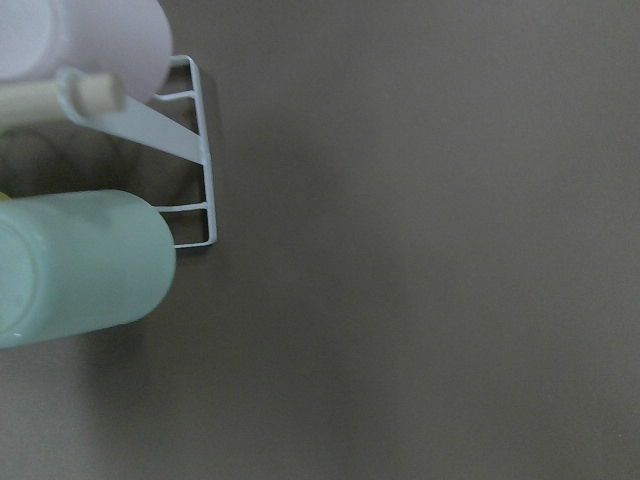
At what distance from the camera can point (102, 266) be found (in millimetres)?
213

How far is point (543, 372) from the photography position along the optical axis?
335 mm

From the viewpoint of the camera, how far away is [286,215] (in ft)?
1.089

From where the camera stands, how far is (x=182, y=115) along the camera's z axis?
1.065 ft

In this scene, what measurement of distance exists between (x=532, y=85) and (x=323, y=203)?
16.8 cm

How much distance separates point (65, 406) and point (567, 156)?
40.6cm

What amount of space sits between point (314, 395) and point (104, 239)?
0.630ft

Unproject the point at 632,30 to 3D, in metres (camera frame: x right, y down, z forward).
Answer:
(0.218, -0.149, 0.323)

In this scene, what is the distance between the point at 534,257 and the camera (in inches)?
13.03

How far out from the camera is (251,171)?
1.085 feet

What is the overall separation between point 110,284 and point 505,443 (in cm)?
29.1

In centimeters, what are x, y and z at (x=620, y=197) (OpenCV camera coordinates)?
(21.2, -3.2, 32.8)

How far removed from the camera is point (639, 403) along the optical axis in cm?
33.5

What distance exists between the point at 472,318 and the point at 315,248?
0.123 m

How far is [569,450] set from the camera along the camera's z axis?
337 millimetres

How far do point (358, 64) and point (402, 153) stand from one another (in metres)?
0.069

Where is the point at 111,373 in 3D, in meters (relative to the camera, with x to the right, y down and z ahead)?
(-0.153, 0.096, 0.341)

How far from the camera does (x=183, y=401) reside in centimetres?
34.1
